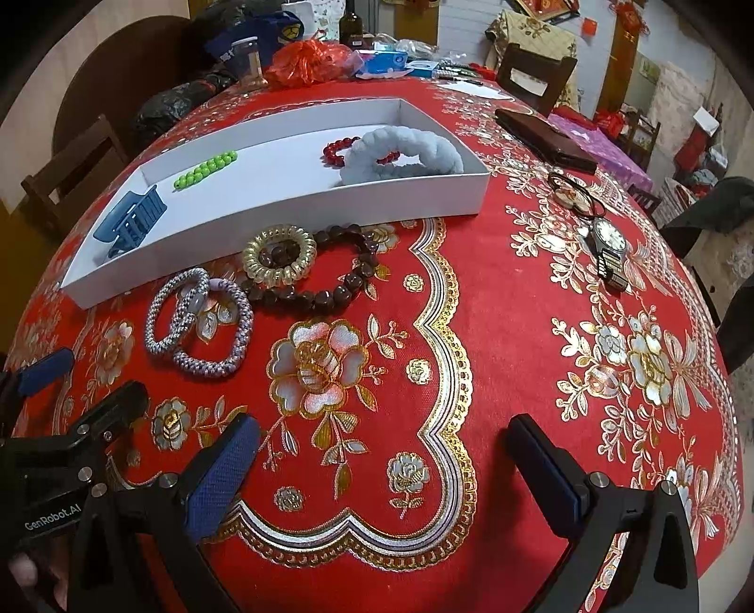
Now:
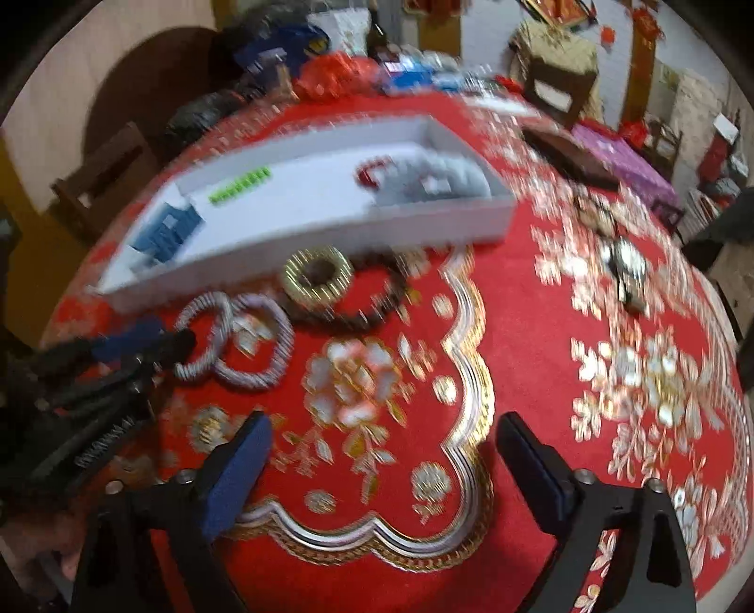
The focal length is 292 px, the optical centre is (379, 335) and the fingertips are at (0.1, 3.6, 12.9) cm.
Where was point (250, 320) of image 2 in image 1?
[211, 305]
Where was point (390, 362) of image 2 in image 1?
[358, 344]
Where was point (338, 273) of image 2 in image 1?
[301, 251]
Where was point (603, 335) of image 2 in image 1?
[584, 312]
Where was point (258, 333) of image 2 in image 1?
[219, 318]
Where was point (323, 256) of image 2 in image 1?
[286, 234]
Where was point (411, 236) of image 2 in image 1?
[379, 213]
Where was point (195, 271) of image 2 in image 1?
[156, 257]
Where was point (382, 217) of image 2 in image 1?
[349, 192]
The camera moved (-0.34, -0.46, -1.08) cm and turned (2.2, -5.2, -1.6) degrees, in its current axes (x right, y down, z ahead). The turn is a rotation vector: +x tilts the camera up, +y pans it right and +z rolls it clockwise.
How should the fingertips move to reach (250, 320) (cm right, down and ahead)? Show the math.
Match in image 1: (211, 305)
Lens distortion: too large to triangulate
Depth by eye ≈ 16.6 cm
Right of the camera ≈ -7.9 cm
Down from the camera ≈ -0.9 cm
Offset = (right, down, depth) − fingertips = (-7.9, -0.9, 16.6) − (0.1, 3.6, 12.9) = (-8.0, -4.5, 3.7) cm
Is that point where the fingertips would close? no
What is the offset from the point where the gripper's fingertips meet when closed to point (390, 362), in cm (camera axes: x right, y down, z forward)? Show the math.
Match in image 1: (358, 344)
Lens distortion: small
Corrected for the turn = (358, 344) rotated by (-2.2, 5.2, 1.6) degrees = (384, 355)
Parallax in y = 355 − 362 = -7 px, too small to triangulate
Depth by eye ≈ 14.4 cm
Right of the camera = (x − centre x) × depth / focal length = (390 − 379) × 14.4 / 292 = 0.5 cm
Down from the camera = (y − centre y) × depth / focal length = (362 − 335) × 14.4 / 292 = 1.3 cm
Offset = (right, down, depth) − fingertips = (0.5, 1.3, 14.4) − (0.1, 3.6, 12.9) = (0.4, -2.3, 1.5) cm
Is that point where the fingertips would close? no
